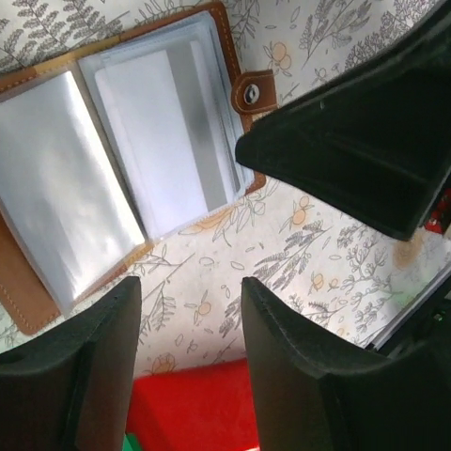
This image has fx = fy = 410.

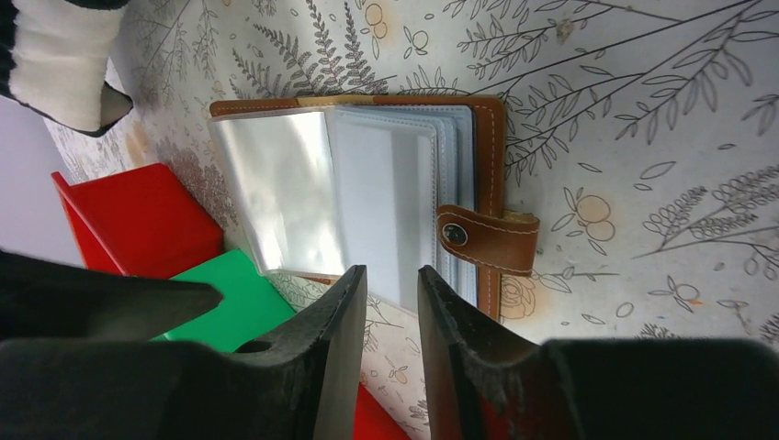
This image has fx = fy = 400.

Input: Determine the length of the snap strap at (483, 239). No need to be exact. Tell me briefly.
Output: 3 centimetres, roughly.
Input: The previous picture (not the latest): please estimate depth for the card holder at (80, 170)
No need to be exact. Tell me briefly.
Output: I'd estimate 18 centimetres.
